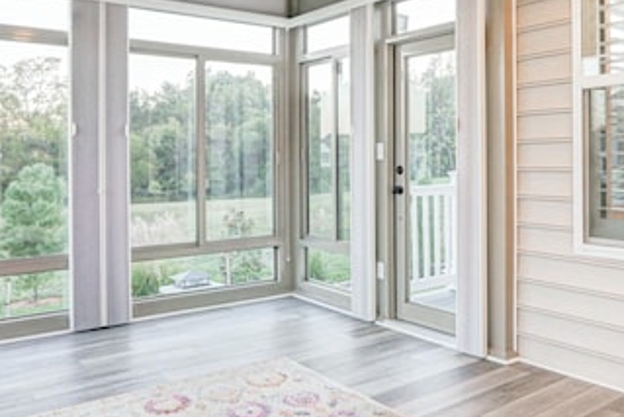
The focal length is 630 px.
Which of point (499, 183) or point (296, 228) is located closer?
point (499, 183)

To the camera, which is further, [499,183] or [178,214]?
[178,214]

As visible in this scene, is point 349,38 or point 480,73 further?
point 349,38

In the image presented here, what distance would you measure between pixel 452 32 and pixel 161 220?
2.77 m

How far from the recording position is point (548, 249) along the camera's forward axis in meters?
3.60

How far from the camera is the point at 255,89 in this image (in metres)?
5.70

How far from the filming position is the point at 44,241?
16.1 feet

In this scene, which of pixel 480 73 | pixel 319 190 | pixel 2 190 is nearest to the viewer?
pixel 480 73

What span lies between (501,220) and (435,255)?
103 cm

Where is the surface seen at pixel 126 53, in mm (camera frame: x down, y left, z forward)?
(-1192, 1378, 5005)

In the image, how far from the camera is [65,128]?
489cm

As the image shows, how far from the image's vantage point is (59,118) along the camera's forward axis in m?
4.88

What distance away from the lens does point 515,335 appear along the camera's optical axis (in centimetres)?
382

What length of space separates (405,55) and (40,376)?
3.07 metres

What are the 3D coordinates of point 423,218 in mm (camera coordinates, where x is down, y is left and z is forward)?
(71, -856, 4721)

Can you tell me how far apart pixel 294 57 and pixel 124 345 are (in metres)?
2.75

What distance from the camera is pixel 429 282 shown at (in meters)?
4.74

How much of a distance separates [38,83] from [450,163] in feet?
9.80

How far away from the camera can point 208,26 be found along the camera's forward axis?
5423 mm

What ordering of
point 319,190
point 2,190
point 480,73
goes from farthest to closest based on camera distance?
1. point 319,190
2. point 2,190
3. point 480,73

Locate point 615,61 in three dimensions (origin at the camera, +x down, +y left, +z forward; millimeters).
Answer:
(-789, -1638, 3125)

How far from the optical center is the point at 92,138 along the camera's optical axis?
4.93 metres

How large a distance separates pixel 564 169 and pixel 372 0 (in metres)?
2.06
